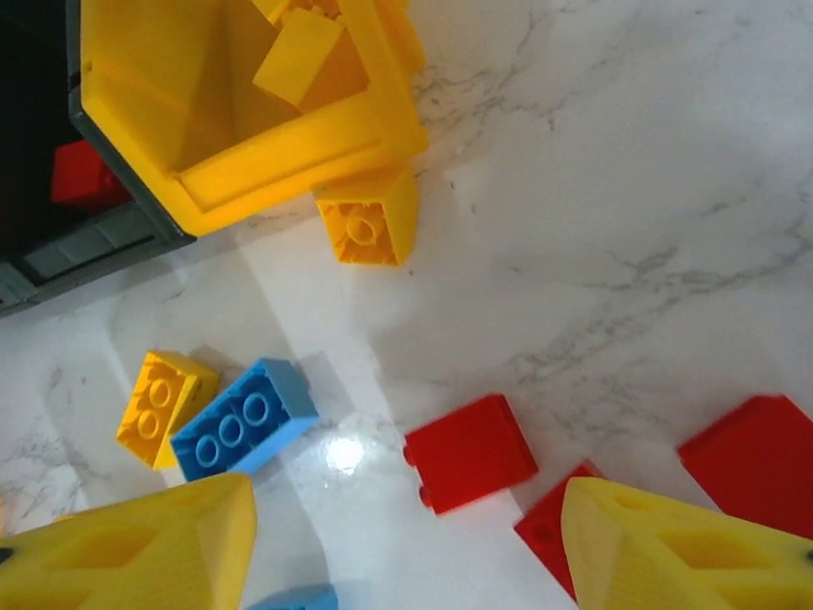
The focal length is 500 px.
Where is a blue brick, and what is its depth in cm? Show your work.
Position in the image: (241, 421)
Endpoints: (186, 479), (303, 376)
Span in pixels = √((303 - 186)² + (479 - 376)²) = 156 px
True span ≈ 6.8 cm
Distance from the camera = focal length × true span / span in pixels = 500 × 6.8 / 156 = 21.8 cm
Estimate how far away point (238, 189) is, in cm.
21.3
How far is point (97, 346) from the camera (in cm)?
29.3
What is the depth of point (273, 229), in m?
0.25
